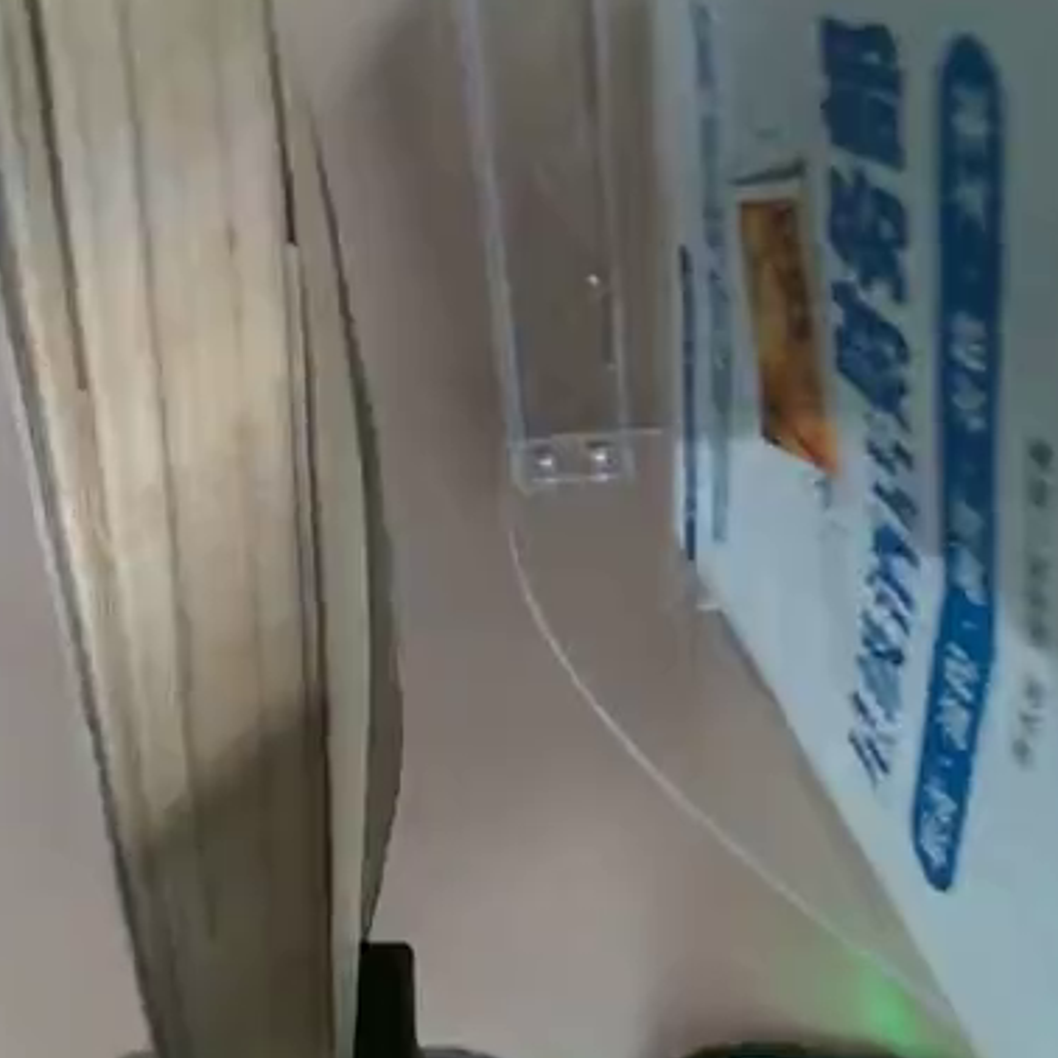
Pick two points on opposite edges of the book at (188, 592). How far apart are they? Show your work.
Physical size ≈ 2.6 cm
Endpoints: (65, 615), (371, 560)
Apparent size = √((371 - 65)² + (615 - 560)²) = 311 px
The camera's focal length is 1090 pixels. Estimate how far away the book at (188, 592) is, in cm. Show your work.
Distance = focal length × physical size / apparent size = 1090 × 2.6 / 311 = 9.1 cm
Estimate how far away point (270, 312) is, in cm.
8.2
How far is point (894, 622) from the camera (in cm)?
18.6
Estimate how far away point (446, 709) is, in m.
0.498
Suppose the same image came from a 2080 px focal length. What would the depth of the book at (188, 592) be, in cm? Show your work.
Distance = focal length × physical size / apparent size = 2080 × 2.6 / 311 = 17.4 cm
